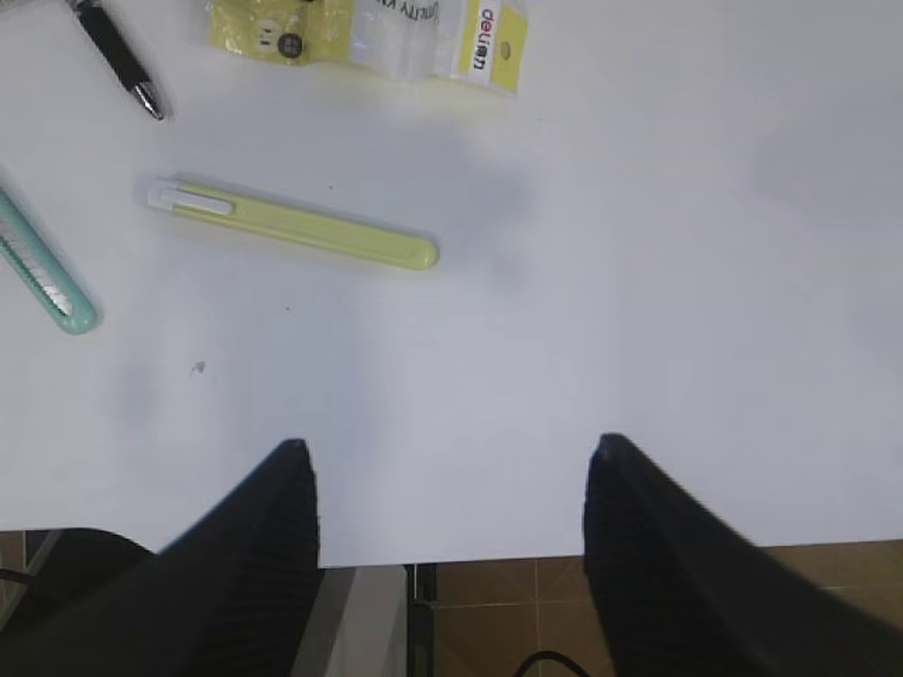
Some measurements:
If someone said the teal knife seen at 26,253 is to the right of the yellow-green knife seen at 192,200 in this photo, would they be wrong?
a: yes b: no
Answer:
a
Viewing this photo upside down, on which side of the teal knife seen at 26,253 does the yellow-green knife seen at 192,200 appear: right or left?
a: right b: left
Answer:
b
